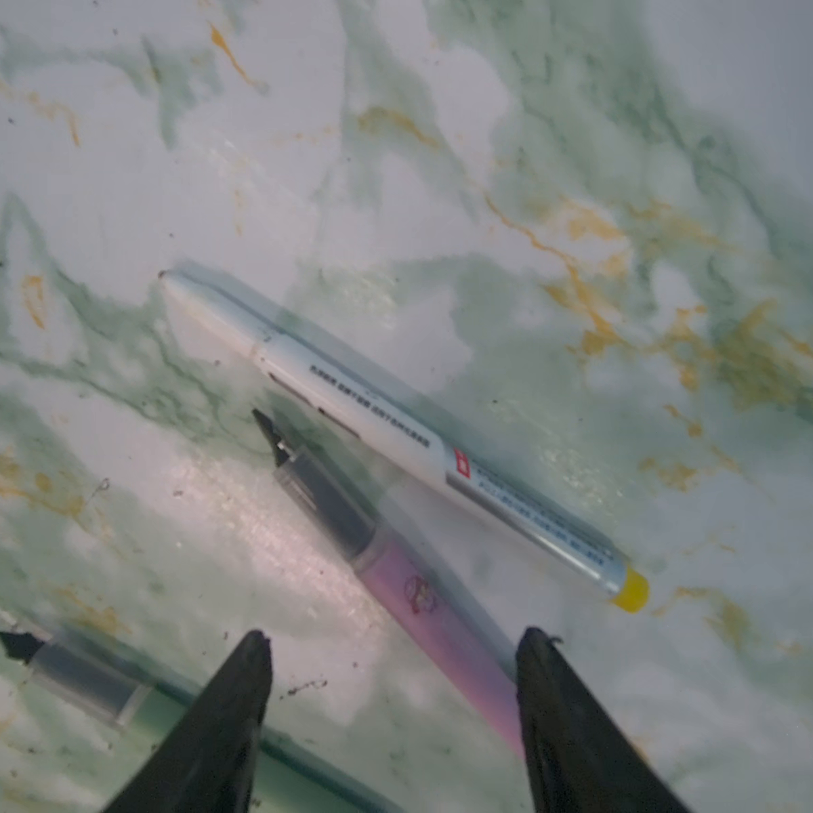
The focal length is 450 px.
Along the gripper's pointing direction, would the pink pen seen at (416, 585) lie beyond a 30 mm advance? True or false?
False.
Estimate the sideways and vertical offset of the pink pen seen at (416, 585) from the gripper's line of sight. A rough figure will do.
Right: 8 mm; up: 1 mm.
